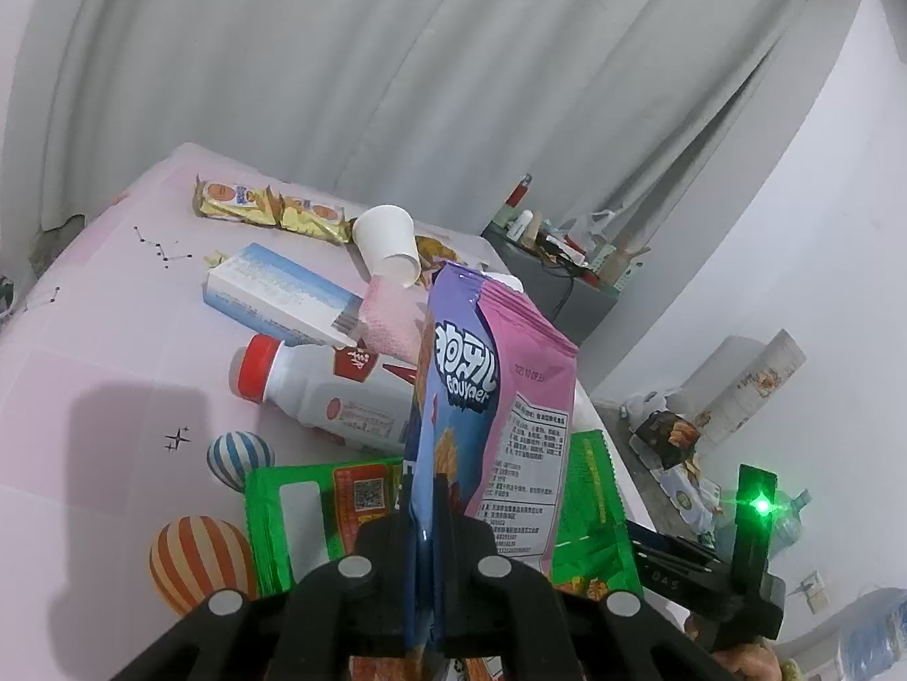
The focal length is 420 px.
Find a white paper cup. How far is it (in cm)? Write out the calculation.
Position in the image: (384, 232)
Opposite edges: (359, 251), (415, 242)
Size in pixels = √((415 − 359)² + (251 − 242)²) = 57 px
Real size ≈ 6.1 cm
Depth = focal length × real size ÷ size in pixels = 420 × 6.1 ÷ 57 = 44.9 cm
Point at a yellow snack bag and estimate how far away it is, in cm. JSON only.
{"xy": [249, 204], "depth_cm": 42.1}
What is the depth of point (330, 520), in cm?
15.2
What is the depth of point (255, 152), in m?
0.91
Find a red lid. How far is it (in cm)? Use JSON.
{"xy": [261, 354], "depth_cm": 23.5}
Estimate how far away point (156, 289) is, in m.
0.28
